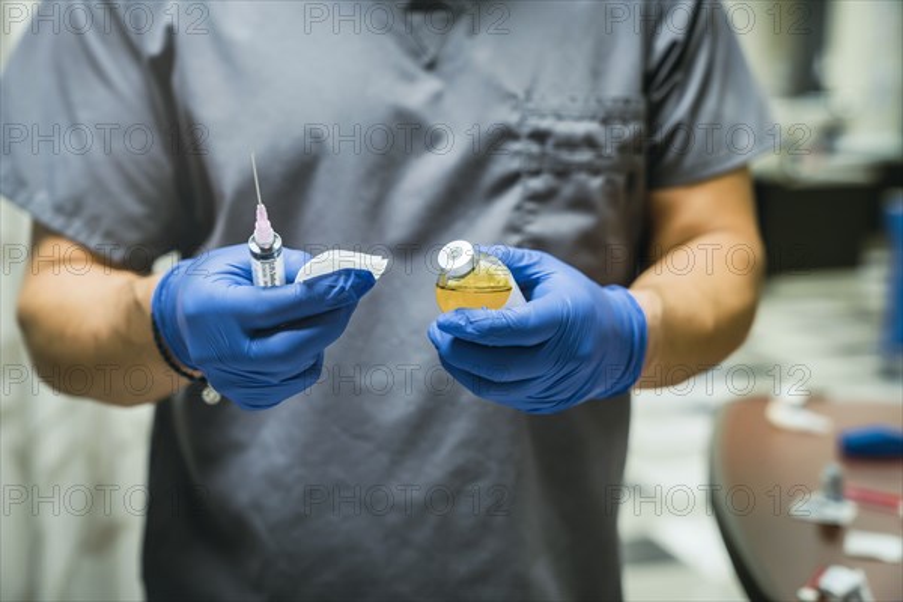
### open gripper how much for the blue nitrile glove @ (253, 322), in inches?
3.8

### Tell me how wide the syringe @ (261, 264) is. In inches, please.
0.7

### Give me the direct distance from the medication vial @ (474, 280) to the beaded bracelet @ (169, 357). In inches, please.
6.7

